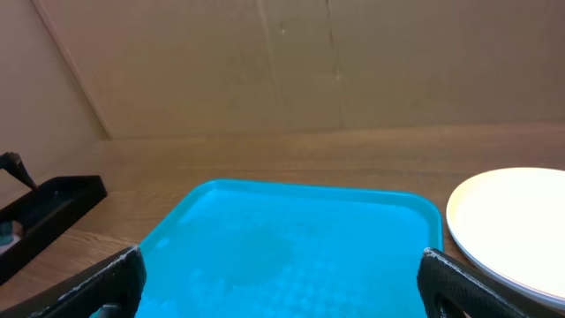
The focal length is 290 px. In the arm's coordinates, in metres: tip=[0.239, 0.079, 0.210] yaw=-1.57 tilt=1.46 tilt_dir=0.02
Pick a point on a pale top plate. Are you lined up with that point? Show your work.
Pale top plate: pixel (517, 224)
Spot straight below the gripper: below the picture
Error right in the picture ≈ 0.231 m
Error up in the picture ≈ 0.178 m
Picture right, in the arm's axes = (cos(yaw), sin(yaw)) = (cos(-1.57), sin(-1.57)) = (0.001, -1.000)
Picture up, in the arm's axes = (-sin(yaw), cos(yaw)) = (1.000, 0.001)
Move = error right × picture right + error up × picture up = 0.231 × (0.001, -1.000) + 0.178 × (1.000, 0.001) = (0.178, -0.231) m
Target = tip + move = (0.239, 0.079) + (0.178, -0.231) = (0.417, -0.152) m
Distance to move = √(0.178² + (-0.231)²) = 0.292 m
Lined up (within 0.02 m)? 0.292 ≥ 0.02, so no
